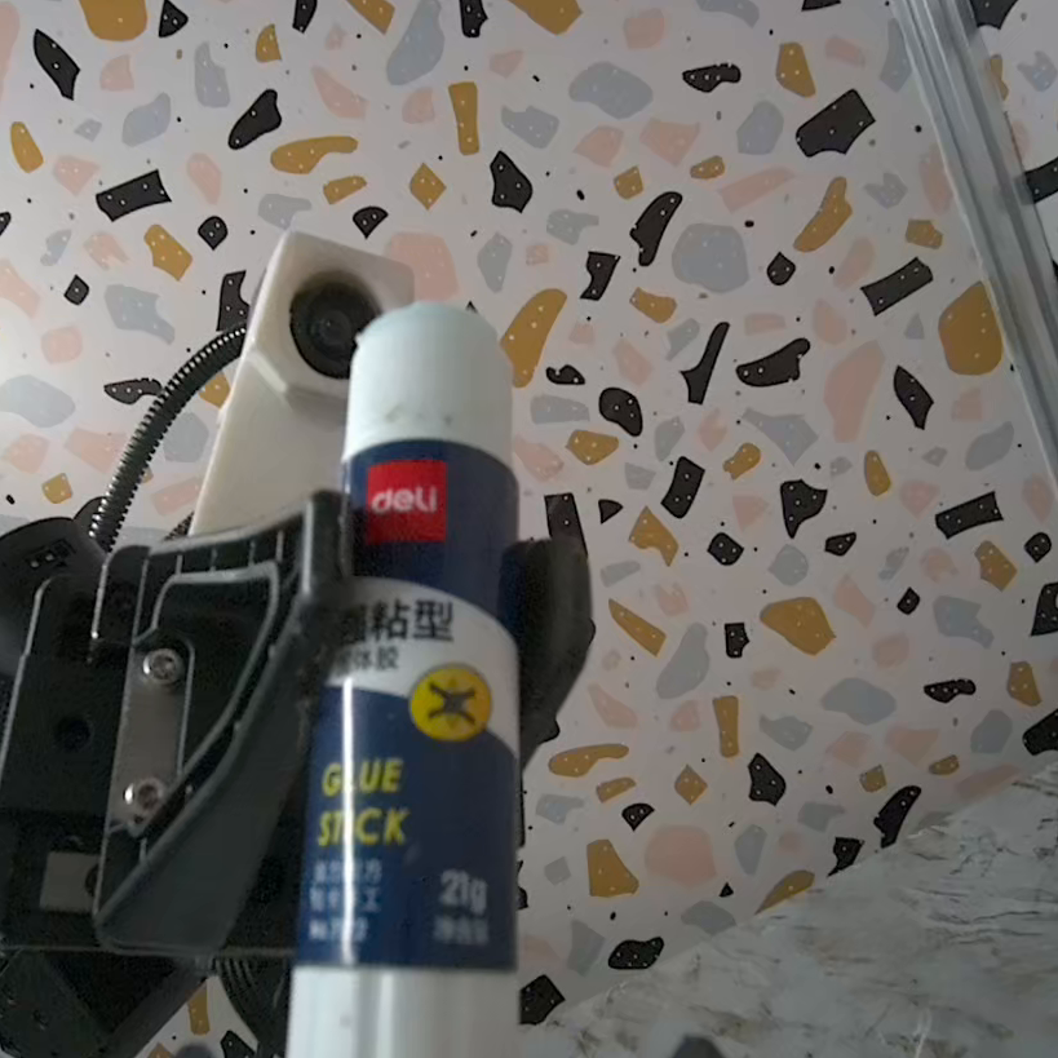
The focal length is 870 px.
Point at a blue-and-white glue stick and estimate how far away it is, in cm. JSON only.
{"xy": [399, 1057], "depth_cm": 8.6}
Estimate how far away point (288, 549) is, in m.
0.111
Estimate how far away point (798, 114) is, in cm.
67.9
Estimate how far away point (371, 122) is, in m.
0.680
